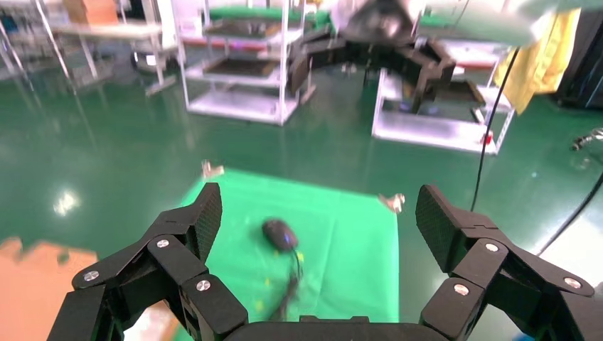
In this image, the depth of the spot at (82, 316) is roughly 3.0 inches.
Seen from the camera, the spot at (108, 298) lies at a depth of 3.5 inches.
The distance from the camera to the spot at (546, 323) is 3.6 inches.
